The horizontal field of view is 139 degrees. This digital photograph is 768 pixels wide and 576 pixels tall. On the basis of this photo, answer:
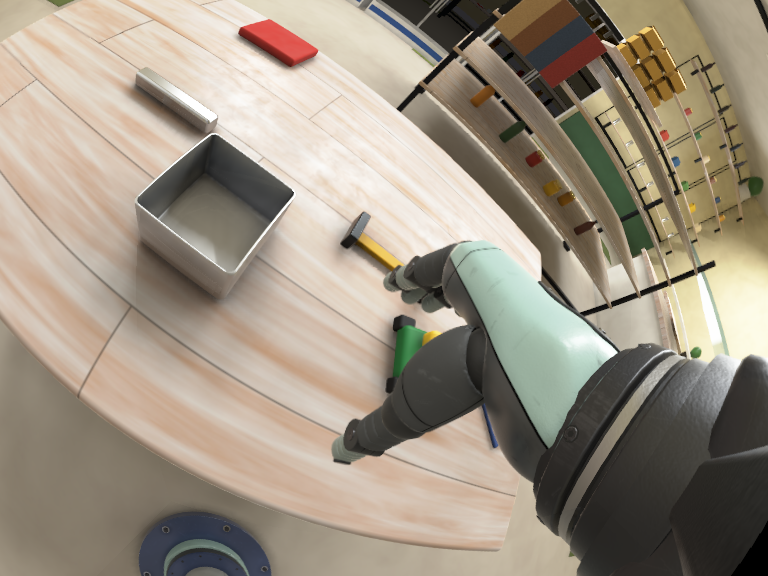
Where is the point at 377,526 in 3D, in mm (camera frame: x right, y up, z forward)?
(-8, -310, 328)

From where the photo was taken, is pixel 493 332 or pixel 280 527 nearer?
pixel 493 332

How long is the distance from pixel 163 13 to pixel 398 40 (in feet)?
11.638

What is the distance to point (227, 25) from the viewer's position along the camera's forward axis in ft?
1.504

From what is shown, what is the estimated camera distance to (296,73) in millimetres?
522

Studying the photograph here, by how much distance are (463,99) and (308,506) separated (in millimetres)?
2354

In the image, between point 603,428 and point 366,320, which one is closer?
point 603,428

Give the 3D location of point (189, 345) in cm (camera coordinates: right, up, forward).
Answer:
(-20.6, -6.1, 28.7)

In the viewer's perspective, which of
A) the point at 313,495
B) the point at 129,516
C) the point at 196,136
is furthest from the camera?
the point at 129,516

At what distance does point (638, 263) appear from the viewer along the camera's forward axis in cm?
323.1

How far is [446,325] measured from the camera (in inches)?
20.43

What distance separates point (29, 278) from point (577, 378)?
1.472 ft

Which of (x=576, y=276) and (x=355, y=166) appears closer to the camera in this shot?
(x=355, y=166)

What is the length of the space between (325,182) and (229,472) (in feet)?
1.377

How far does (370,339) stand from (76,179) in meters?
0.455

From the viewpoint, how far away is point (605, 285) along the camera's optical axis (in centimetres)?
252.3

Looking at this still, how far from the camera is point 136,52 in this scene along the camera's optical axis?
0.320 meters

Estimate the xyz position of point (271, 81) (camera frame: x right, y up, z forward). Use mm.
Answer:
(-210, 386, 476)

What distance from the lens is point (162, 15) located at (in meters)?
0.365

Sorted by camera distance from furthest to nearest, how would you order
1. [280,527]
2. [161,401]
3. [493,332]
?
[280,527] → [161,401] → [493,332]

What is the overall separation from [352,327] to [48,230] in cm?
41.6

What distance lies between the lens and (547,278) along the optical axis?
8.352 feet

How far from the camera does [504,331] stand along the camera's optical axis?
0.086 m
